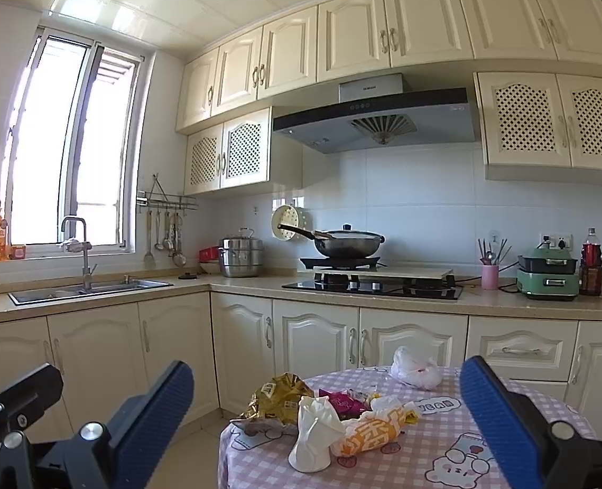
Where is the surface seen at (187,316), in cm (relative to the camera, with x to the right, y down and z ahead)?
(-55.2, 33.8, 147.8)

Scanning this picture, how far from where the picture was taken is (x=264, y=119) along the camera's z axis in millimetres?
1762

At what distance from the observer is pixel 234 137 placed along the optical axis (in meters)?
1.90

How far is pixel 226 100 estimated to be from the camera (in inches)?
70.03

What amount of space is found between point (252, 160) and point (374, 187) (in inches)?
27.69

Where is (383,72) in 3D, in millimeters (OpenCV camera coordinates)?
(353, -785, 1289)

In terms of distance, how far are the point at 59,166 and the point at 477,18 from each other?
2.26 meters

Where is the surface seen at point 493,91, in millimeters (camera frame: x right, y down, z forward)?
(804, -680, 1111)

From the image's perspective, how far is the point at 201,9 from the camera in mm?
1479

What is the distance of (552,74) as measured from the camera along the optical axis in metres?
0.95

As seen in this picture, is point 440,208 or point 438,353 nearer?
point 438,353

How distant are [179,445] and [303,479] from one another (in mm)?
1371

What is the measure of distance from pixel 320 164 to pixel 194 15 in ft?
4.11

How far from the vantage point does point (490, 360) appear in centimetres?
91.3

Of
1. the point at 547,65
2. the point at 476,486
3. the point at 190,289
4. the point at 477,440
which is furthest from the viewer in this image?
the point at 190,289

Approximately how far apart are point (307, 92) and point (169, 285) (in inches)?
46.73

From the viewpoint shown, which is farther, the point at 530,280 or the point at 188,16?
the point at 188,16

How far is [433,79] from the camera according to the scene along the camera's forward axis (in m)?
1.28

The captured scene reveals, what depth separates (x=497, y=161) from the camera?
1.12m

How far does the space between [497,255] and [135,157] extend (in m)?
2.10

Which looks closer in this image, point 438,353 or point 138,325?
point 438,353

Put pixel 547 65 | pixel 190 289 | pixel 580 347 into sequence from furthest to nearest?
pixel 190 289
pixel 547 65
pixel 580 347

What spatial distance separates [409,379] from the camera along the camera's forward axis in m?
0.56
